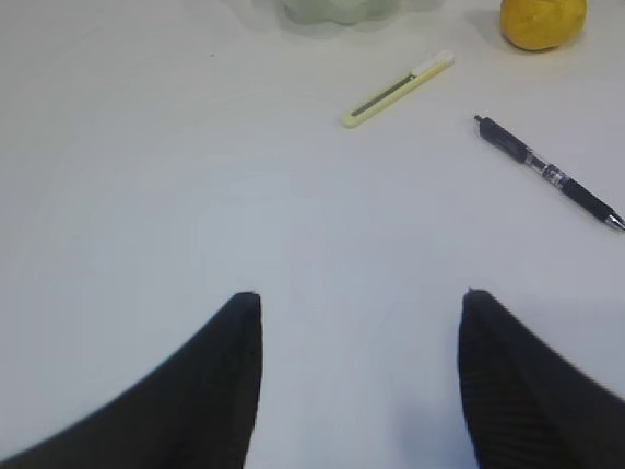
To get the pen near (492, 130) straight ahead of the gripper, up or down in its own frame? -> Move the gripper down.
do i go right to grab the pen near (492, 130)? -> Yes.
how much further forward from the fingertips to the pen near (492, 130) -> Something like 32.6 centimetres.
